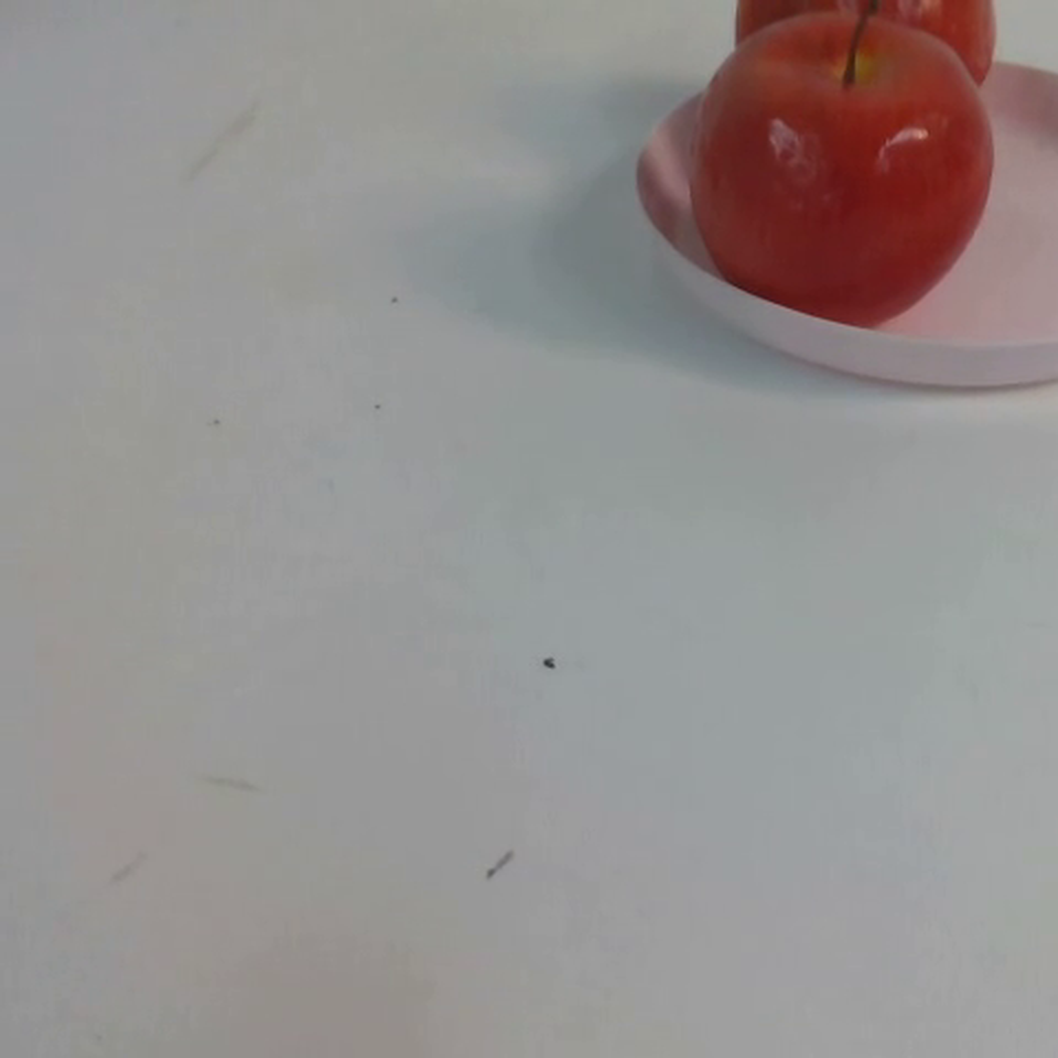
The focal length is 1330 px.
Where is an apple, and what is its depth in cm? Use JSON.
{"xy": [845, 144], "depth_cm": 32.6}
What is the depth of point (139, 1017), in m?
0.226
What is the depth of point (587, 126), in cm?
48.2
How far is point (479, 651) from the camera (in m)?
0.289
